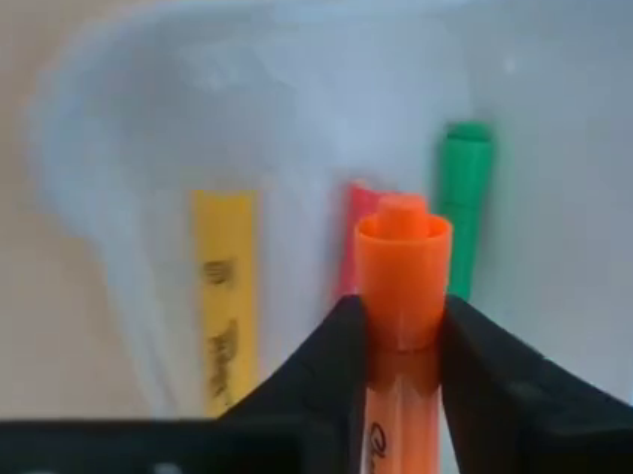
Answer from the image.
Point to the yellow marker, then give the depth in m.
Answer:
(223, 298), 0.156 m
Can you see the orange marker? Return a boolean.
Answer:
true
